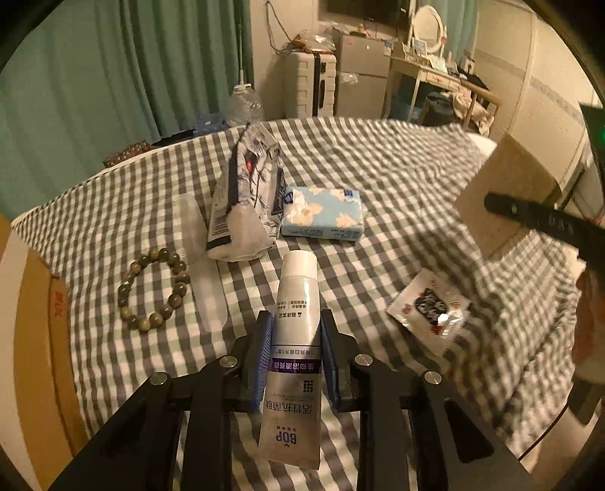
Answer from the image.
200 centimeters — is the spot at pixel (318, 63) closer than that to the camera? yes
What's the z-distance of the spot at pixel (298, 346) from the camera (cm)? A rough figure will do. 11 centimeters.
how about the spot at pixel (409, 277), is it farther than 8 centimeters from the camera yes
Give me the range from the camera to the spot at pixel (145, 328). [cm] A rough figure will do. About 16 centimeters from the camera.
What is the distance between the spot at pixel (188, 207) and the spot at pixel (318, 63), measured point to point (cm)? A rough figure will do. Straight line: 141 centimeters.
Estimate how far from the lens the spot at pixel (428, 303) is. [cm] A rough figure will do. Roughly 17 centimeters from the viewpoint.
